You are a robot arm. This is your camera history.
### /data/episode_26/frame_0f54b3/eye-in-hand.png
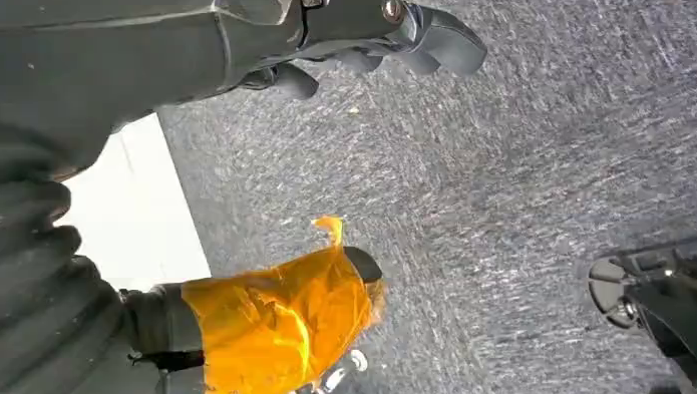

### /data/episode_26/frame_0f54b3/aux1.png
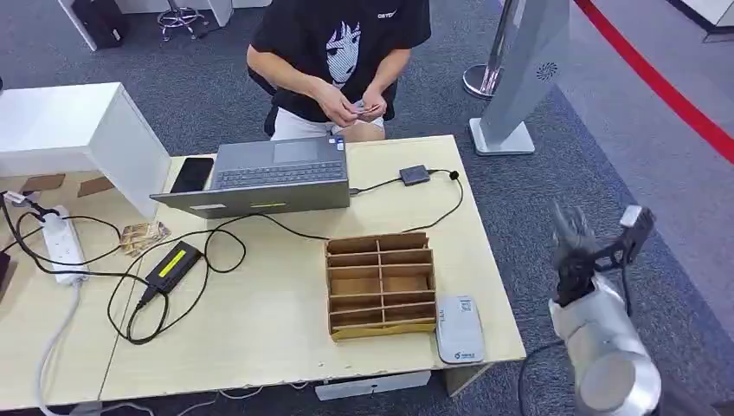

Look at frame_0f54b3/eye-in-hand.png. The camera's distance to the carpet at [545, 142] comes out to 55 centimeters.
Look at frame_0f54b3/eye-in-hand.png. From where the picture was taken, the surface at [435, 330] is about 74 centimeters away.
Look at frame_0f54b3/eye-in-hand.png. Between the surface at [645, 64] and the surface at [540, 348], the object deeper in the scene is the surface at [540, 348].
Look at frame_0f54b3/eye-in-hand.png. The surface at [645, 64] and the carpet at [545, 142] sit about 14 centimeters from each other.
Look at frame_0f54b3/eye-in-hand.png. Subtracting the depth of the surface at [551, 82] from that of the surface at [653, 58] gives -8 centimeters.
